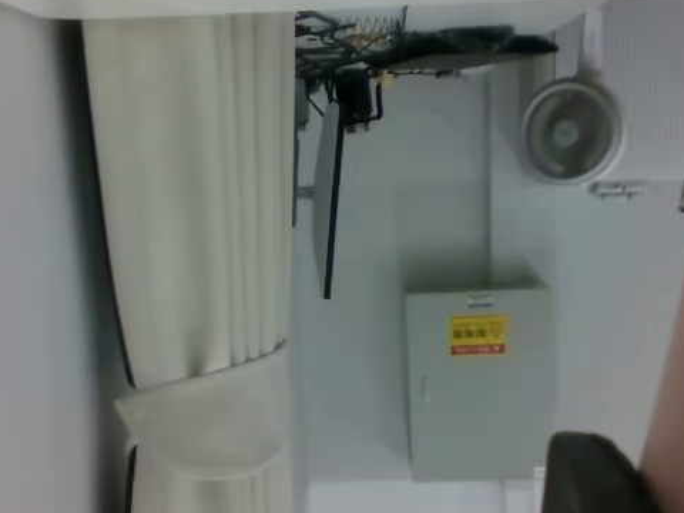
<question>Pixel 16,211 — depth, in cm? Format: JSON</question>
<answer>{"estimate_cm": 66.1}</answer>
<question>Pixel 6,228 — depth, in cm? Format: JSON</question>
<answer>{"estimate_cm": 64.4}</answer>
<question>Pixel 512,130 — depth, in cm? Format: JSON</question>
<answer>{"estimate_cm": 309.5}</answer>
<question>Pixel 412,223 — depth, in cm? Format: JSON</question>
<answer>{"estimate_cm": 316.8}</answer>
